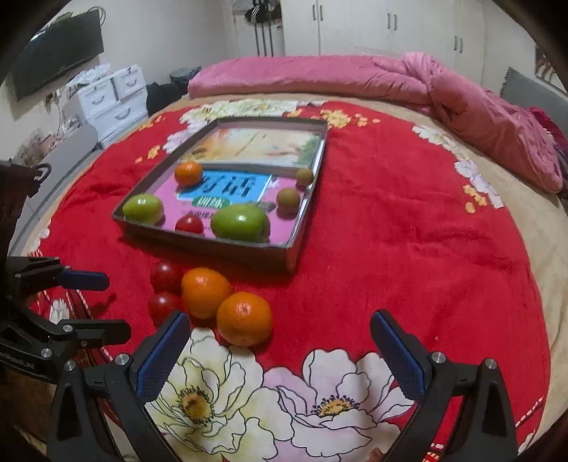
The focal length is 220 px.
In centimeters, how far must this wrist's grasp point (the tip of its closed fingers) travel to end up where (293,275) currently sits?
5.4

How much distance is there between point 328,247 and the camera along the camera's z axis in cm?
19.3

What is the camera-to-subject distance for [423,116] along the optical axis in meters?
0.480

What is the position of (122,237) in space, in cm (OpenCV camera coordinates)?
(-20.0, -1.4, 22.1)

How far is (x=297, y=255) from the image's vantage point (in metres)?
0.185

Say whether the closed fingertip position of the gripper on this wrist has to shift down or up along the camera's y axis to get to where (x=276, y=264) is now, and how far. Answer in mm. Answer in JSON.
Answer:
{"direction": "up", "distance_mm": 23}

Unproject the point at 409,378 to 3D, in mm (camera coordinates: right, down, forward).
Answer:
(49, 50, 62)

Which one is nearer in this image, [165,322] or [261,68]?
[165,322]

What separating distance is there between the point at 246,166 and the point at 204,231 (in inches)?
4.55

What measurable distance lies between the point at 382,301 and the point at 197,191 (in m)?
0.246

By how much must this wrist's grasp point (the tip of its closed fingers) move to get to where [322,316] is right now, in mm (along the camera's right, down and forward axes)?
(29, 14, 25)

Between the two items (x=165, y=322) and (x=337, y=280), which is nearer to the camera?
(x=165, y=322)

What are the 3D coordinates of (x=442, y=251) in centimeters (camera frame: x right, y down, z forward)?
(16.7, 0.3, 18.2)

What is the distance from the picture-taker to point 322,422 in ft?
0.346

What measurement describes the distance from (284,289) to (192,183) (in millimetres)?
190

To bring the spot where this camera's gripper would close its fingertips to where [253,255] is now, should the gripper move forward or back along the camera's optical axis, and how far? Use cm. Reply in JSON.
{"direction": "forward", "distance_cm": 4.5}

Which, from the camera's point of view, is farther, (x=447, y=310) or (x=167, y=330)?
(x=447, y=310)

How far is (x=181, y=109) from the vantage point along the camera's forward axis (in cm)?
51.8

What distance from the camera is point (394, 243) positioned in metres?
0.197

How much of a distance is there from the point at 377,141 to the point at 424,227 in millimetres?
192

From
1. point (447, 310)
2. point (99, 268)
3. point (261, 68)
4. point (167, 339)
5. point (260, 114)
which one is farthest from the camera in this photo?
point (261, 68)

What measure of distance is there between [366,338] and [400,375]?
69 mm

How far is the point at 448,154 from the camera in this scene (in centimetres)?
28.7

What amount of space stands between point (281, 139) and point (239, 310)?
0.295m

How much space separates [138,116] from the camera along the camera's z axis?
1.099 meters

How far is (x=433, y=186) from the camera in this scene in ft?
0.777

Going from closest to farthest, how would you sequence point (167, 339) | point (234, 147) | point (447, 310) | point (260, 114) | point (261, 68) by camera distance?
point (167, 339)
point (447, 310)
point (234, 147)
point (260, 114)
point (261, 68)
